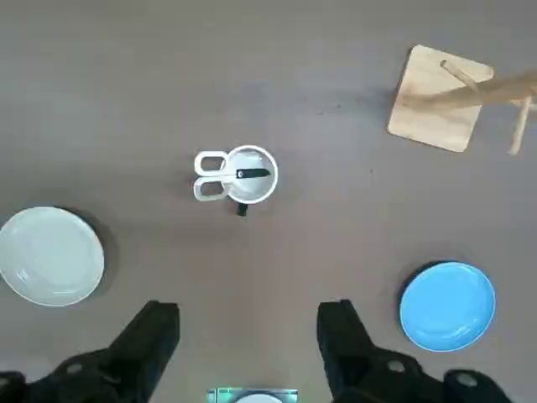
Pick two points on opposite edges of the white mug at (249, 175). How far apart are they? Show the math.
Real size: about 13.3 cm
Opposite edges: (198, 175), (278, 175)
Size in the image = 278 - 198 = 80 px
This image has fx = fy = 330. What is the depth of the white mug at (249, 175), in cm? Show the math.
Distance = focal length * real size / size in the image = 330 * 13.3 / 80 = 54.9 cm
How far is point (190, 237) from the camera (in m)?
0.64
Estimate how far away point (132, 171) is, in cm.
61.4
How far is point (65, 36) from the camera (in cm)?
56.7
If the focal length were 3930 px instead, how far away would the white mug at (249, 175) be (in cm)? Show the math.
Distance = focal length * real size / size in the image = 3930 * 13.3 / 80 = 653.4 cm
